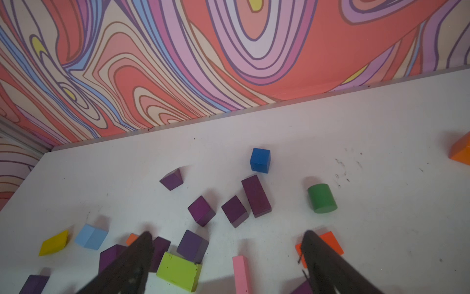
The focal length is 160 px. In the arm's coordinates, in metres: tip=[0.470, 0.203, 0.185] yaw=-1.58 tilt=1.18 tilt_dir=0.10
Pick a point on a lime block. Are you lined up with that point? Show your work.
Lime block: pixel (178, 270)
Where the gripper would land if lowered straight down: (258, 272)
Offset right in the picture ≈ -0.114 m
Offset up in the picture ≈ 0.003 m
Picture right, in the arm's axes = (cos(yaw), sin(yaw)) = (cos(-1.58), sin(-1.58)) = (-0.009, -1.000)
Picture up, in the arm's axes = (-sin(yaw), cos(yaw)) = (1.000, -0.009)
Move = offset right × picture right + offset up × picture up = -0.114 × (-0.009, -1.000) + 0.003 × (1.000, -0.009) = (0.004, 0.114) m
New position = tip + move = (0.470, 0.203) + (0.004, 0.114) = (0.474, 0.317) m
Length of the move = √(0.004² + 0.114²) = 0.114 m
Lined up (within 0.02 m)? 0.114 ≥ 0.02, so no
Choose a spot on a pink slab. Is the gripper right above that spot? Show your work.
Pink slab: pixel (240, 272)
Where the gripper would land if lowered straight down: (258, 272)
Offset right in the picture ≈ -0.020 m
Offset up in the picture ≈ -0.002 m
Picture right, in the arm's axes = (cos(yaw), sin(yaw)) = (cos(-1.58), sin(-1.58)) = (-0.009, -1.000)
Picture up, in the arm's axes = (-sin(yaw), cos(yaw)) = (1.000, -0.009)
Move = offset right × picture right + offset up × picture up = -0.020 × (-0.009, -1.000) + (-0.002) × (1.000, -0.009) = (-0.002, 0.020) m
New position = tip + move = (0.470, 0.203) + (-0.002, 0.020) = (0.468, 0.223) m
Length of the move = √((-0.002)² + 0.020²) = 0.02010 m
Lined up (within 0.02 m)? 0.02010 ≥ 0.02, so no
